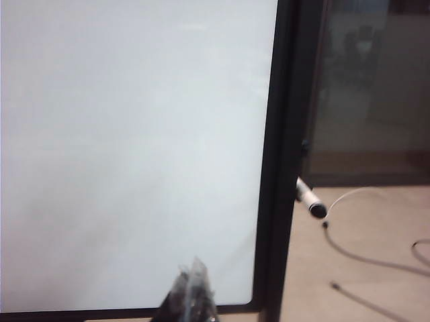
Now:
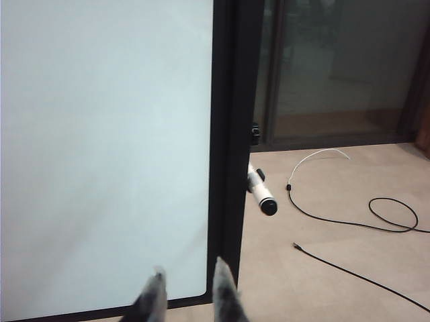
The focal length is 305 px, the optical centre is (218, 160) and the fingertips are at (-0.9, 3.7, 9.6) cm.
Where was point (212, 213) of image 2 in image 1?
[261, 220]
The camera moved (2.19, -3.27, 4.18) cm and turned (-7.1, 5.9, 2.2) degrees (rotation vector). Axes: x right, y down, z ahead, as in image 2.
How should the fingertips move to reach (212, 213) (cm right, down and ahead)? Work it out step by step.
Same point in image 1: (261, 220)
Lens distortion: small
Without the rotation = (261, 220) rotated by (7.1, -5.9, -2.2) degrees = (230, 180)
Parallax in y = 180 - 213 = -33 px
Pixels from centre = 180 - 160 = 20 px
Depth = (focal length × move down - pixels from centre × move ahead) / parallax = (305 × (-3.27) - 20 × 4.18) / (-33) = (-997.35 - 83.6) / (-33) = -1080.95 / (-33) = 32.8 cm
Right of the camera = (x - centre x) × depth / focal length = (212 - 218) × 32.8 / 305 = -0.6 cm
Down from the camera = (y - centre y) × depth / focal length = (213 - 160) × 32.8 / 305 = 5.7 cm
From the fingertips = (right, down, depth) - fingertips = (-0.6, 5.7, 32.8) - (-0.9, 3.7, 9.6) = (0.3, 2.0, 23.2) cm
Is that point where the fingertips would close? no
